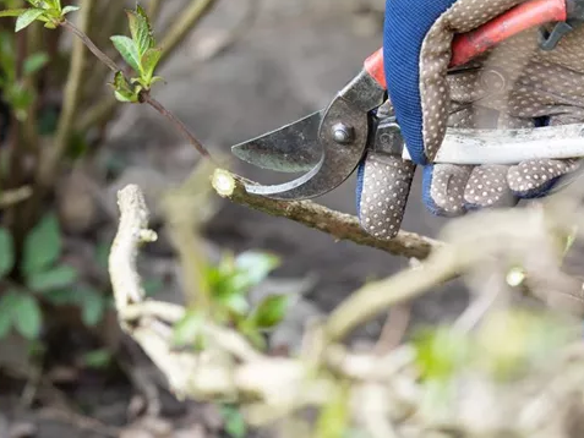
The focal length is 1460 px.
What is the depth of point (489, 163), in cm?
75.2
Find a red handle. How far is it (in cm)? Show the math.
Position in the image: (490, 32)
Endpoints: (372, 76), (566, 0)
Size in the image = sqrt((566 - 372)^2 + (76 - 0)^2) = 208 px
Physical size ≈ 10.1 cm
Distance = focal length * physical size / size in the image = 1460 * 10.1 / 208 = 70.9 cm
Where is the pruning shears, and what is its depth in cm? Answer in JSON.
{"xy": [365, 129], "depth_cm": 76.6}
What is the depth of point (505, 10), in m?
0.710
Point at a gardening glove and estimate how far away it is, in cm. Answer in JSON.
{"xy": [503, 75], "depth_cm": 74.6}
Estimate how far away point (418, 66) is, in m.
0.716
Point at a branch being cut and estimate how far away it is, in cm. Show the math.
Position in the image: (322, 218)
Endpoints: (212, 184), (430, 252)
Size in the image = sqrt((430 - 212)^2 + (252 - 184)^2) = 228 px
Physical size ≈ 12.4 cm
Distance = focal length * physical size / size in the image = 1460 * 12.4 / 228 = 79.4 cm
